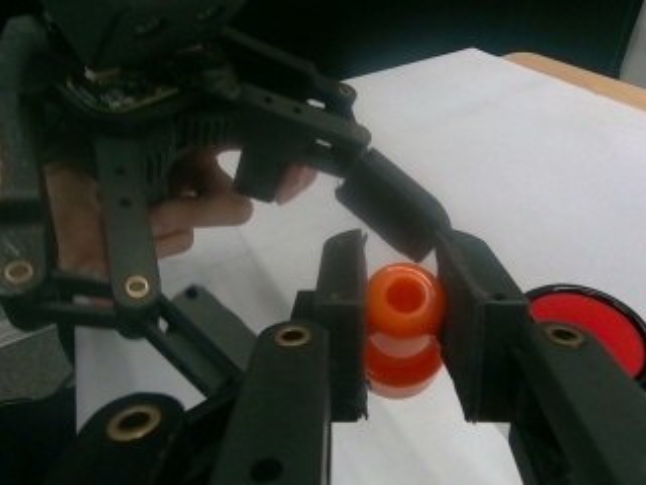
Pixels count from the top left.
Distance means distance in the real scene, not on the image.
[INFO] d(the spot at pixel 378,158, the spot at pixel 99,142): 8.4 cm
[INFO] measured distance the spot at pixel 572,55 to the spot at pixel 610,338: 111.6 cm
[INFO] camera-to-spot at pixel 610,338 distance: 19.6 cm
[INFO] dist the spot at pixel 239,124 to the spot at pixel 275,411: 11.1 cm
[INFO] distance camera to the spot at pixel 99,142: 11.6 cm
[INFO] the spot at pixel 378,158/the spot at pixel 275,411 farther from lens: the spot at pixel 378,158
[INFO] the spot at pixel 239,124 vs the spot at pixel 572,55 closest: the spot at pixel 239,124
[INFO] the spot at pixel 71,188 camera range: 13.0 cm
